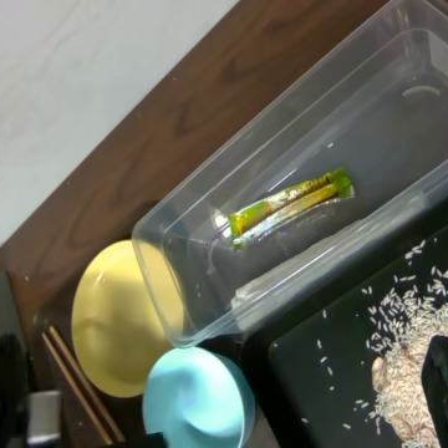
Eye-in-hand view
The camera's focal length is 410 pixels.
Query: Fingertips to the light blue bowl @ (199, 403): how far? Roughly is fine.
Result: 369 millimetres
